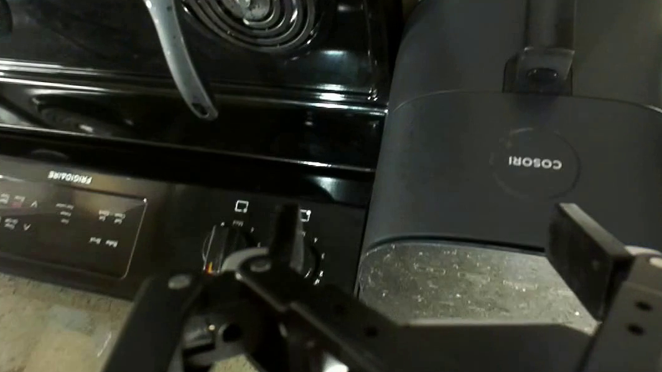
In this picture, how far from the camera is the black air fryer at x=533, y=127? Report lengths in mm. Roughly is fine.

331

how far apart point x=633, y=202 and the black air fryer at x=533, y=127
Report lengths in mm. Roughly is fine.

82

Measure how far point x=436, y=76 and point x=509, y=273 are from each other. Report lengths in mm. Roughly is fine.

176

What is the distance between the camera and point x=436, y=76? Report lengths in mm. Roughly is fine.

389

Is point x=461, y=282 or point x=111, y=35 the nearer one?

point x=461, y=282

